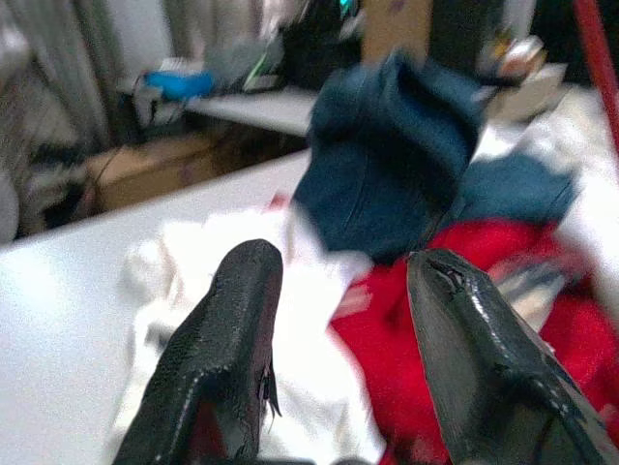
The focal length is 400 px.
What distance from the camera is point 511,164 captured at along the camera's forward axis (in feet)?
1.14

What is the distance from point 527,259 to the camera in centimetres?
25.4

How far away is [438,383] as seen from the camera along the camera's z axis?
82mm

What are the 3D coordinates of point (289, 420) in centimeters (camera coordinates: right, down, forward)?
(-0.9, 9.1, 19.2)

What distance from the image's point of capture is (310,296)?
249mm

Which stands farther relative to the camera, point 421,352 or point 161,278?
point 161,278

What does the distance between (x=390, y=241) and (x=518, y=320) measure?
275 millimetres

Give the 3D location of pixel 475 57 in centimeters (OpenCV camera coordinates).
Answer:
(43.5, -46.3, 102.0)

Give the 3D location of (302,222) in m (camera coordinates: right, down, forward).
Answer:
(-0.007, -0.011, 0.365)

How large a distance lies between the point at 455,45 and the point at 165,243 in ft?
3.03

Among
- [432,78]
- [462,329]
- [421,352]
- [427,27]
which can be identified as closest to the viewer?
[462,329]

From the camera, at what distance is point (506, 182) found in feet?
1.04

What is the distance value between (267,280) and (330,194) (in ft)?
0.97

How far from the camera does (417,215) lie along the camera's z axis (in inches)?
13.32

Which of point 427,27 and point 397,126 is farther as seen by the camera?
point 427,27

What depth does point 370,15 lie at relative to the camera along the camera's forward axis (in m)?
1.10

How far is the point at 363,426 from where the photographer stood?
18.9 centimetres

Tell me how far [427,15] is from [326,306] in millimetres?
960

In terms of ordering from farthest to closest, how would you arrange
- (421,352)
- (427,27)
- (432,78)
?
(427,27)
(432,78)
(421,352)

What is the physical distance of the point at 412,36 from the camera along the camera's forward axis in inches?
39.18

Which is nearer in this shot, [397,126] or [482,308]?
[482,308]

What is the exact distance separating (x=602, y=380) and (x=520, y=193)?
13.8 cm

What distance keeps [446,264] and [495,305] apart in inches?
0.54
